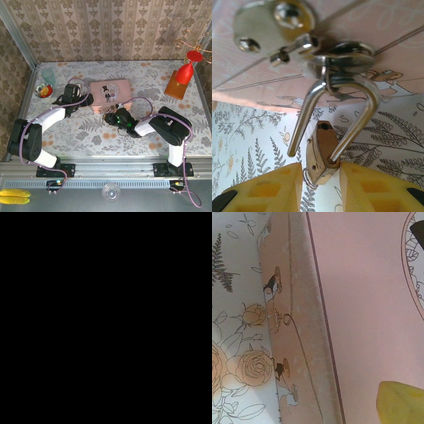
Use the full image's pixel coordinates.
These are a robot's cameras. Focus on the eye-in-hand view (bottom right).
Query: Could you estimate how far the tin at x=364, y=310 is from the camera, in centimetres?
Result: The tin at x=364, y=310 sits about 12.8 cm away.
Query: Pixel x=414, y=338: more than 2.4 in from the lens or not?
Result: yes
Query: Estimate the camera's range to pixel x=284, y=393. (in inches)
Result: Depth: 6.7 in.
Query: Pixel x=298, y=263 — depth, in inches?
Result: 5.2 in.
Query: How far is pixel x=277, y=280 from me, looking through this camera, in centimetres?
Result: Roughly 16.2 cm.
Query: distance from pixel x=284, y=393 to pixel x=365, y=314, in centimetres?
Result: roughly 8.3 cm
